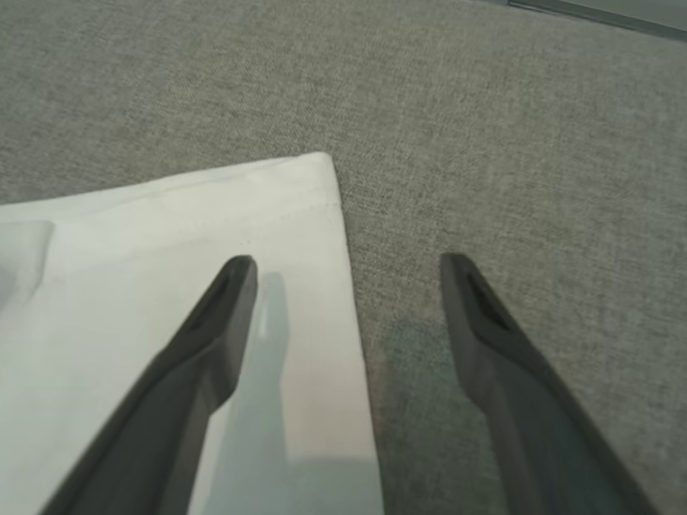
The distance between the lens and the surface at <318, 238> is 139 mm.
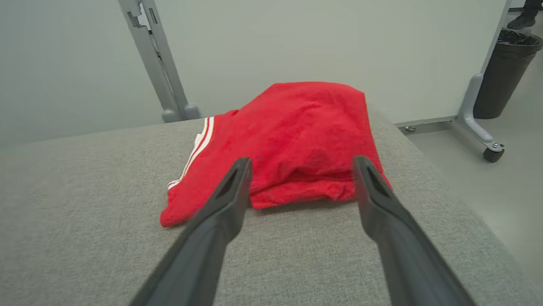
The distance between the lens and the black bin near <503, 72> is 958 mm.
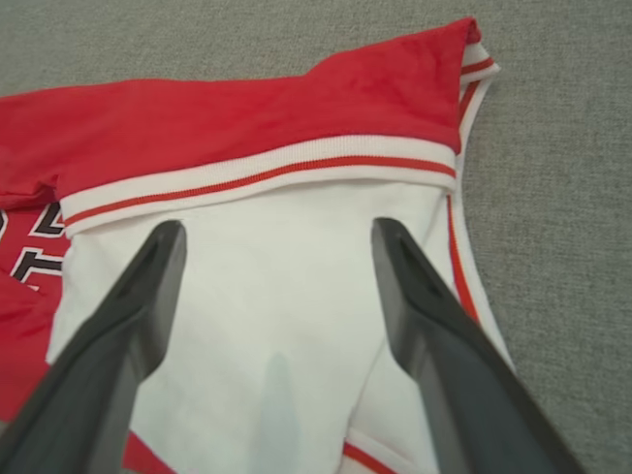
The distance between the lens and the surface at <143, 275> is 85 mm.
